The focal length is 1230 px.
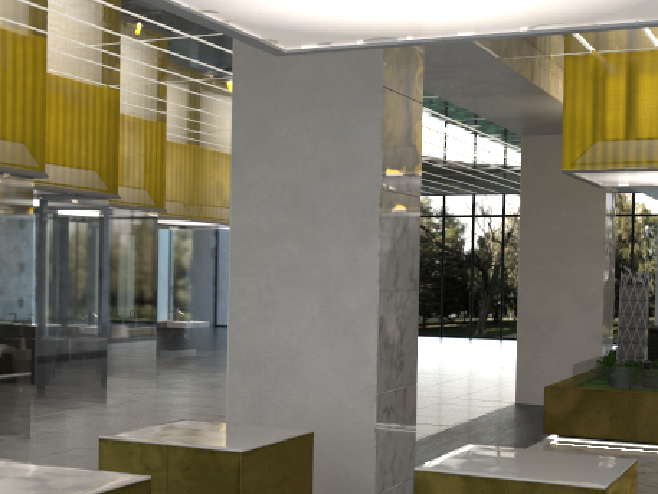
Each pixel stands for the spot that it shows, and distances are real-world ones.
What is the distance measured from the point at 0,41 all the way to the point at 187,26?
2.60m

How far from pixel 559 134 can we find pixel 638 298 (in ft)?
16.0

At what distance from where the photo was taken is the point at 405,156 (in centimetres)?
1308

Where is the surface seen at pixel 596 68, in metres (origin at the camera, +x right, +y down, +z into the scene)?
(3.90, -2.65, 19.55)

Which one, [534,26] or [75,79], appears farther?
[75,79]

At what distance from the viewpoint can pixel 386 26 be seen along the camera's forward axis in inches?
327

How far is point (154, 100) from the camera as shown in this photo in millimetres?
24226

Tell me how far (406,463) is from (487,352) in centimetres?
3003

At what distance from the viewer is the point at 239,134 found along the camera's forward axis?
42.3ft

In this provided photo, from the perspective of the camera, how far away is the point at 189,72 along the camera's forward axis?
68.7 ft

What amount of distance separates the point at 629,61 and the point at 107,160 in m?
9.01

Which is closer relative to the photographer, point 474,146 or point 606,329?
point 606,329

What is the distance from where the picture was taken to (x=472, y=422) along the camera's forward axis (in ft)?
72.1

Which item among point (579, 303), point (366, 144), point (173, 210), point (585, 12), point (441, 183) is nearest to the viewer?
point (585, 12)

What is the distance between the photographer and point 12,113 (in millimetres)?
16889

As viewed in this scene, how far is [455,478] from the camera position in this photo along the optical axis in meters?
8.87

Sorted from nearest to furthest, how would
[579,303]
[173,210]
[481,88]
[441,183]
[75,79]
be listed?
1. [481,88]
2. [75,79]
3. [579,303]
4. [173,210]
5. [441,183]

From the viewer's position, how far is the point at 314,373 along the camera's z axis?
41.1 feet

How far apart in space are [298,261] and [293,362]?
40.4 inches

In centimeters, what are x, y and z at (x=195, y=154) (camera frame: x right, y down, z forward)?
(-358, -247, 3287)

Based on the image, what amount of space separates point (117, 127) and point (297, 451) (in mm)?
13408

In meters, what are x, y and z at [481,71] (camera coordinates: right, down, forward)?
(2.04, -2.41, 17.74)
